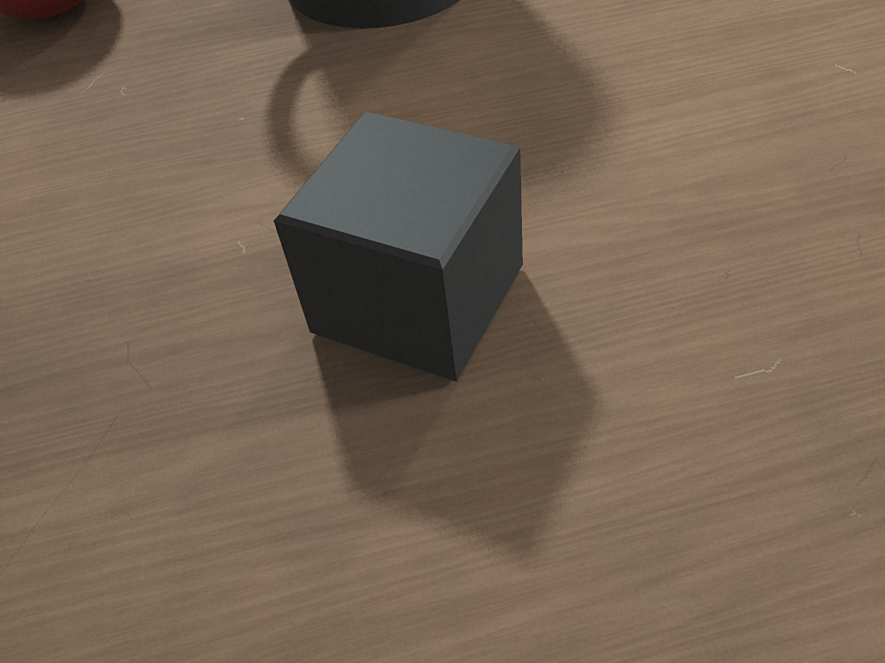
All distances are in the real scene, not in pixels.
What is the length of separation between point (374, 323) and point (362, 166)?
0.138 ft

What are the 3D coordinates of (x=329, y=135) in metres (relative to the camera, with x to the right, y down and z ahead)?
(-0.041, -0.072, 0.313)

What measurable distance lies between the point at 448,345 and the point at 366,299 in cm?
2.5

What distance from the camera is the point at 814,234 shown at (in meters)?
0.261

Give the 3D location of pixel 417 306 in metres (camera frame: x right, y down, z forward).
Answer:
(-0.006, -0.006, 0.217)

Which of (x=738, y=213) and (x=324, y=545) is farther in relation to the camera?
(x=738, y=213)

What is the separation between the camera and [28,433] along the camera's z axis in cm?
23.9

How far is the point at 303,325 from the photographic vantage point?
256mm

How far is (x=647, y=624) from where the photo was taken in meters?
0.190

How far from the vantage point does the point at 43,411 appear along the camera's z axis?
0.244 m

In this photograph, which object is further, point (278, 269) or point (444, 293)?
point (278, 269)

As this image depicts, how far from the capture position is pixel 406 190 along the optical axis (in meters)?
0.218

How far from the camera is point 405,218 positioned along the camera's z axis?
0.693 feet

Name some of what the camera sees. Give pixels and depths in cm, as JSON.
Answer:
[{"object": "block", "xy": [406, 241], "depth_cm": 20.6}]

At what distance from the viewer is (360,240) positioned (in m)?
0.208

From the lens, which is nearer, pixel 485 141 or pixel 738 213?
pixel 485 141

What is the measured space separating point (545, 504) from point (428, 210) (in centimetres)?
7.9

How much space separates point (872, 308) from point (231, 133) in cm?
22.6
